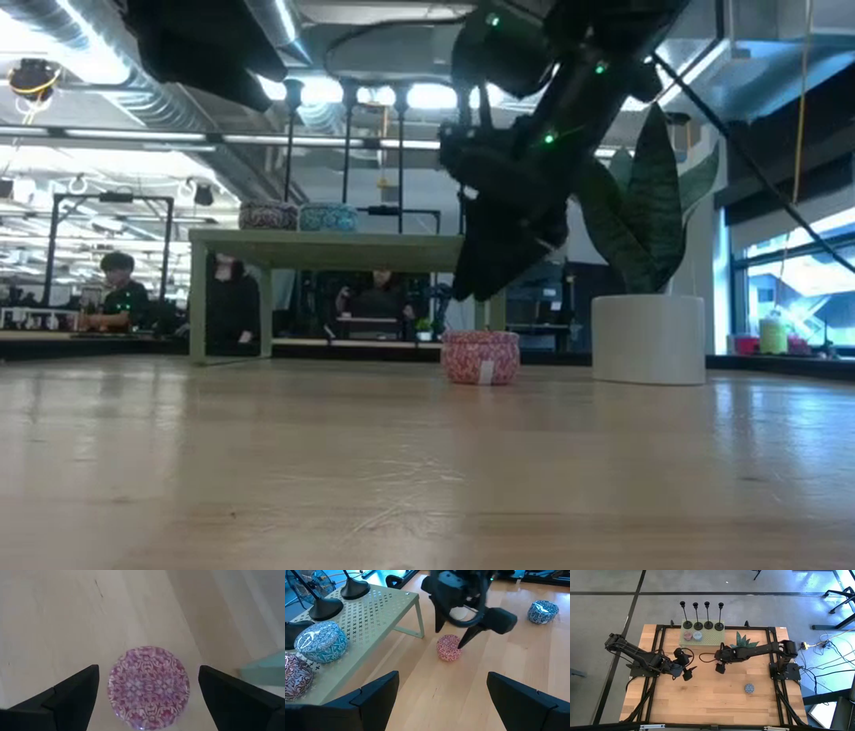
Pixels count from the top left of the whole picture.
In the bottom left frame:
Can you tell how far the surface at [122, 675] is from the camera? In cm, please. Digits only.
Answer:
13.5
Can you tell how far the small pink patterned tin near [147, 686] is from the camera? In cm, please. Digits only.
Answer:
13.5
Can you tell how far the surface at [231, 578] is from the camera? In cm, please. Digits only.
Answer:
19.9
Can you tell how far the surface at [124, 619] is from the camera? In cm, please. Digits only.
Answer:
17.9
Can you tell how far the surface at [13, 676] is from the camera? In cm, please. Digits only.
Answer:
16.1
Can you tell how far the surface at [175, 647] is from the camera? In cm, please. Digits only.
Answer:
18.0
